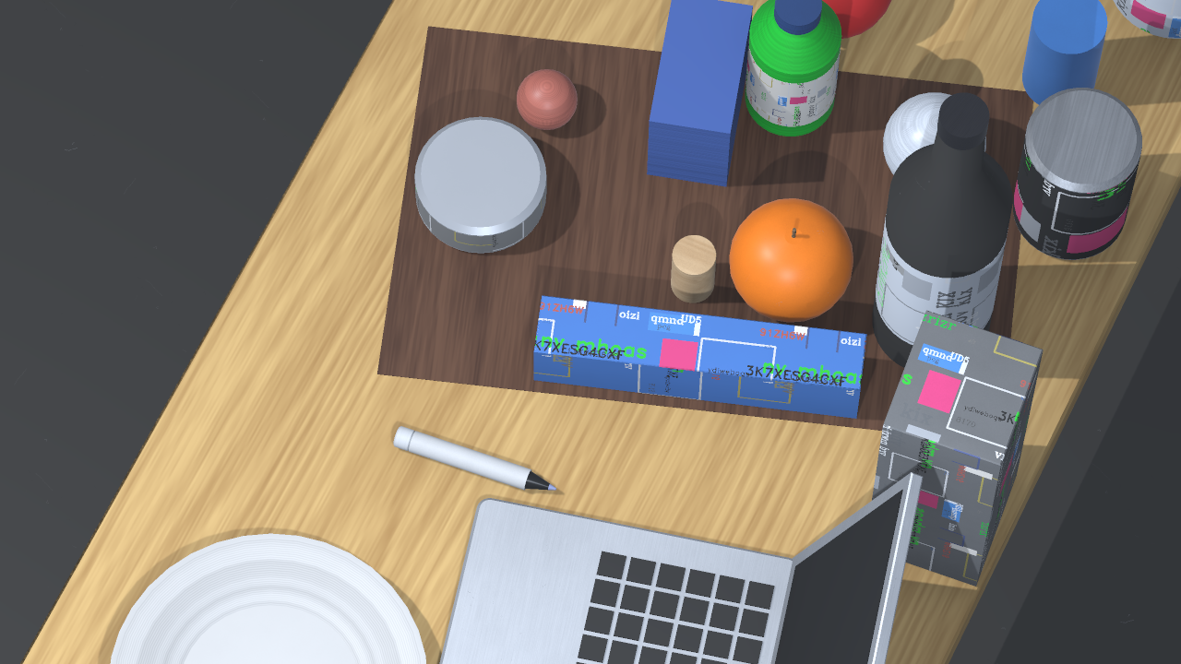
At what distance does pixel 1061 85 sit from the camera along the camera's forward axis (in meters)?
3.51

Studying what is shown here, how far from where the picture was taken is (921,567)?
11.194 ft

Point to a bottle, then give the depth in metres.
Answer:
[942,231], 3.284 metres

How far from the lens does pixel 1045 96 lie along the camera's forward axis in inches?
138.94

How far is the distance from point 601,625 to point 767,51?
38.5 centimetres

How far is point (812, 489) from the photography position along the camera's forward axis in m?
3.43

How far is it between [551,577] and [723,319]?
7.83 inches

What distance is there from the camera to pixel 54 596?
440.5 cm

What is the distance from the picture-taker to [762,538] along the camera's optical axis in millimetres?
3420

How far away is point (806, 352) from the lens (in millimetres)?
3421

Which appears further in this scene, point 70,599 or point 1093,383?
point 1093,383

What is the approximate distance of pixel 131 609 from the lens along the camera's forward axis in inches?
132.97

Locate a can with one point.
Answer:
(1077, 173)

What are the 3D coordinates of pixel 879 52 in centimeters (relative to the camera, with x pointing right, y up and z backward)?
(19.1, 18.5, -356.0)

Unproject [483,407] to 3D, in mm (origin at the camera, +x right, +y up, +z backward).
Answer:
(-69, -48, -3455)

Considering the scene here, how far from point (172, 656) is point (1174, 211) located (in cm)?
142.9

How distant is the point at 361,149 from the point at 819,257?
0.32 metres

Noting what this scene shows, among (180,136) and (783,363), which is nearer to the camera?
(783,363)
